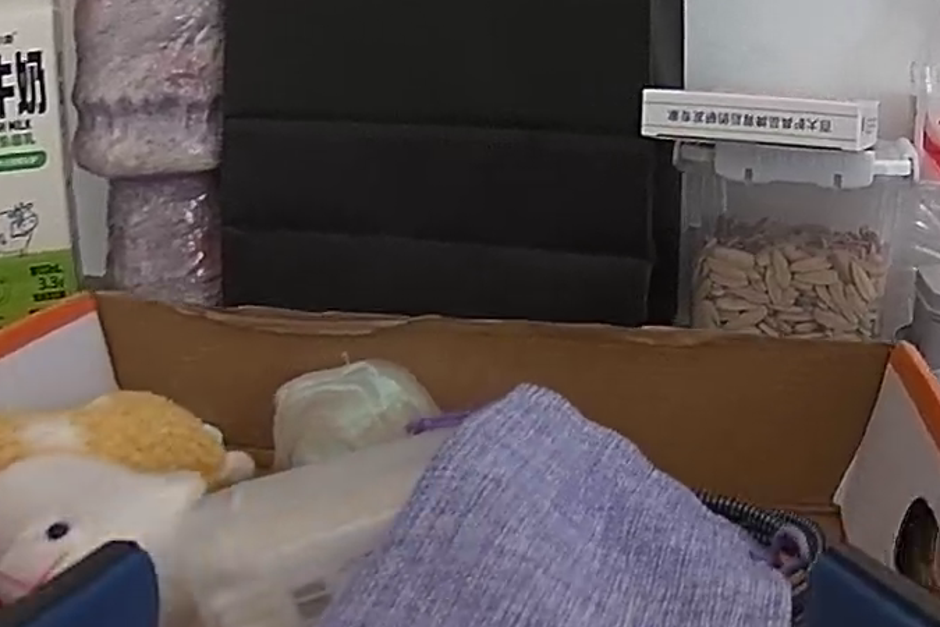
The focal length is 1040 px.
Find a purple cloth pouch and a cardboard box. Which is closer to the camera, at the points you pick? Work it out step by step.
Purple cloth pouch: at (549, 570), depth ≈ 21.9 cm
Cardboard box: at (850, 432), depth ≈ 36.2 cm
Comparison: 21.9 < 36.2
Closer: purple cloth pouch
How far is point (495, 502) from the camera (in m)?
0.24
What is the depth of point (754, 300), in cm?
50.0
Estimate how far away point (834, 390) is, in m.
0.36
